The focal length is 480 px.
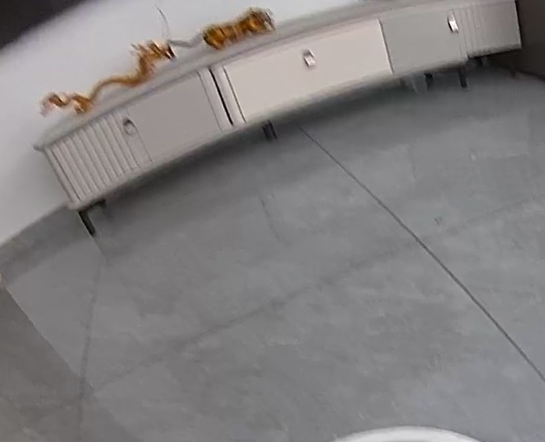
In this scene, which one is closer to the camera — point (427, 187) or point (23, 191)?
point (427, 187)

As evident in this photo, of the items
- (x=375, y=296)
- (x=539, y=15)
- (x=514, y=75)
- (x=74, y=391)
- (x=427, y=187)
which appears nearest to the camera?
(x=375, y=296)

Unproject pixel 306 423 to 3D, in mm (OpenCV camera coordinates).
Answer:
(49, 308, 685)

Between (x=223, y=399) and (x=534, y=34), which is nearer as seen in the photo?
(x=223, y=399)

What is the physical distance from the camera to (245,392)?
0.784 meters

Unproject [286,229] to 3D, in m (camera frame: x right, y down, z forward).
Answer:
(0.035, 0.021, 1.215)

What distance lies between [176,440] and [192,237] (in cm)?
69.4

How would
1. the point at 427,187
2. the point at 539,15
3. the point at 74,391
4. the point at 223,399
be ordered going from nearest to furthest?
the point at 223,399, the point at 74,391, the point at 427,187, the point at 539,15

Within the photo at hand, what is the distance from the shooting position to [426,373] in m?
0.689

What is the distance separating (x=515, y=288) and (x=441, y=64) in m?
1.210

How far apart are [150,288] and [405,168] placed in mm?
751

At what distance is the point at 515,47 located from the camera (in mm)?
1729

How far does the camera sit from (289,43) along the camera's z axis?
159.0 centimetres

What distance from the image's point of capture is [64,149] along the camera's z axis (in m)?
1.550

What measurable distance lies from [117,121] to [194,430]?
114.9cm

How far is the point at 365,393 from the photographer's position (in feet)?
2.288

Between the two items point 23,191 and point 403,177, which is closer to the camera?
point 403,177

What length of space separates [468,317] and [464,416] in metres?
0.205

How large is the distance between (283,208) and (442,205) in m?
0.430

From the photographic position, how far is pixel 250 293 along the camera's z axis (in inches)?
40.29

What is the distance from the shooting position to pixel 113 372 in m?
0.968

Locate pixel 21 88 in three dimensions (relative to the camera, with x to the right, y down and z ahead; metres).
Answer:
(-0.983, -0.593, 1.675)

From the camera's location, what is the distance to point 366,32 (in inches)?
63.64
